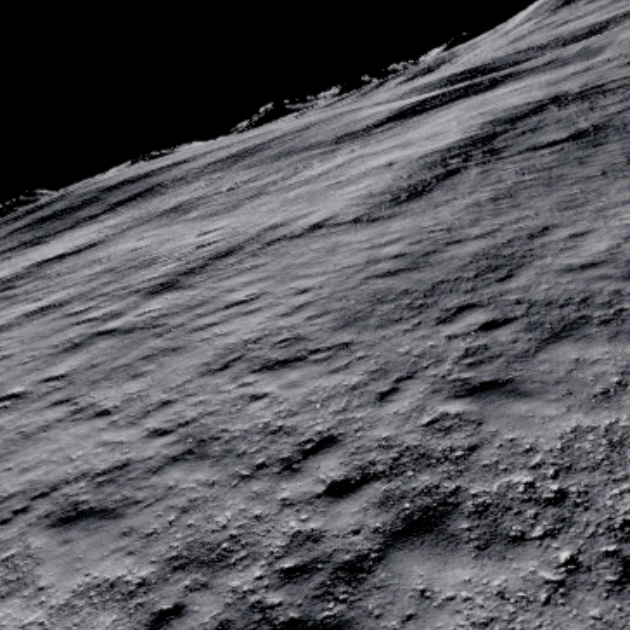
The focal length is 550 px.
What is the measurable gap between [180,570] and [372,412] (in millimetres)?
3192

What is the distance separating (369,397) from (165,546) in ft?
11.2

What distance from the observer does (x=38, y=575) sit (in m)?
6.74

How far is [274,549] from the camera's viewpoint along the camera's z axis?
580 centimetres

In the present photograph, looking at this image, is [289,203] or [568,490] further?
[289,203]

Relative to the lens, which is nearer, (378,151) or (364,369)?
(364,369)

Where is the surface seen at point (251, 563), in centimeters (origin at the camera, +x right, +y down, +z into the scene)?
(-67, 266, 573)

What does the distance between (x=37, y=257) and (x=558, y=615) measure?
4668cm

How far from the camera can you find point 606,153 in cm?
1658

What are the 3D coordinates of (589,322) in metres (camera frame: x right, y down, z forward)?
(4.12, 0.13, 8.09)

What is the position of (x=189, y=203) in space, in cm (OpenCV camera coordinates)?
(-887, -779, 4139)

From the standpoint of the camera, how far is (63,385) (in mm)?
13236

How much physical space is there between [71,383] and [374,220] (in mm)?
10126

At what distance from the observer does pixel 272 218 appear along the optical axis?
24.3 m

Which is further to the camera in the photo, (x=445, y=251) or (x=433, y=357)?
(x=445, y=251)

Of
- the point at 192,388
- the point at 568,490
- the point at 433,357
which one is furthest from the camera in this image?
the point at 192,388

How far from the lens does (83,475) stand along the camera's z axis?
874cm

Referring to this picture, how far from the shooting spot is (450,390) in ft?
24.7

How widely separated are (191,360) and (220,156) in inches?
2180

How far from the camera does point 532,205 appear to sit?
1443cm

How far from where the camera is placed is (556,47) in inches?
2847

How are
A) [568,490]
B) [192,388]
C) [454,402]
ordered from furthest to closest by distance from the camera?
1. [192,388]
2. [454,402]
3. [568,490]

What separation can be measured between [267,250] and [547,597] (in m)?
16.1
